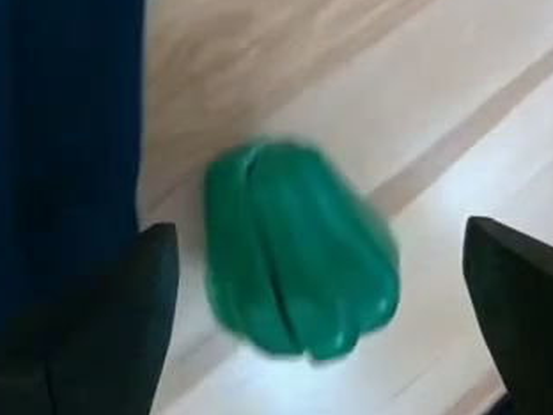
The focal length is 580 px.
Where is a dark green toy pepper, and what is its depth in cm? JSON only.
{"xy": [302, 281], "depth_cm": 12.9}
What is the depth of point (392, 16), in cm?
16.8
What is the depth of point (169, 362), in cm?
16.9
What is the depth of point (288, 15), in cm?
15.2
